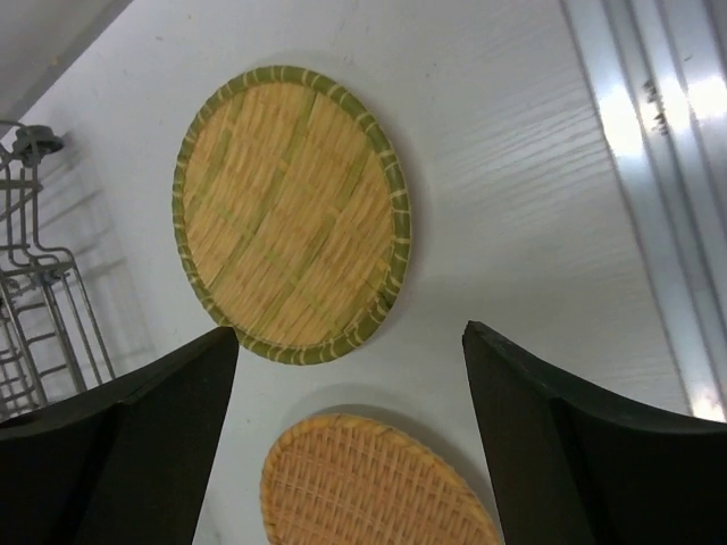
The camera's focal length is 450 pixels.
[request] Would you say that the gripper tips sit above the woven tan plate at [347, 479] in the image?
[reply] yes
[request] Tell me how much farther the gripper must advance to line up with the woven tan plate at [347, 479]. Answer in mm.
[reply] 6 mm
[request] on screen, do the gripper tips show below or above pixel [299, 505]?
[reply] above
